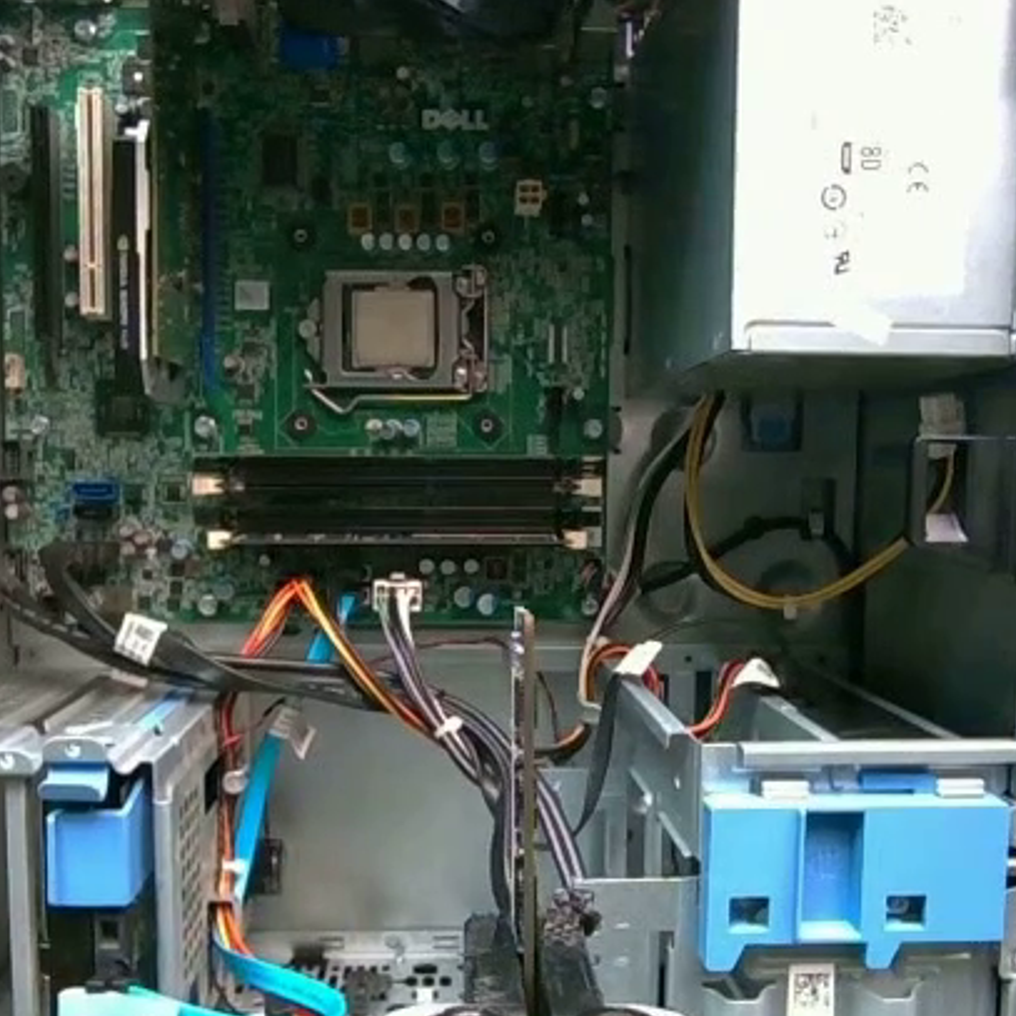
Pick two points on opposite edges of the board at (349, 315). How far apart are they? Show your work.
Physical size ~ 24.4 cm
Edge pixels: (3, 313), (607, 318)
Apparent size = sqrt((607 - 3)**2 + (318 - 313)**2) = 604 px
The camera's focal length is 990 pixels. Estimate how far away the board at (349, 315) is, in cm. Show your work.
Distance from the camera = focal length * physical size / apparent size = 990 * 24.4 / 604 = 40.0 cm
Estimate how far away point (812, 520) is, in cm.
41.9
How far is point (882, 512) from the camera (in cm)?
39.6
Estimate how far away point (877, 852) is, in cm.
26.3
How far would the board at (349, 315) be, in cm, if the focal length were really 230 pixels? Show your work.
Distance from the camera = focal length * physical size / apparent size = 230 * 24.4 / 604 = 9.3 cm
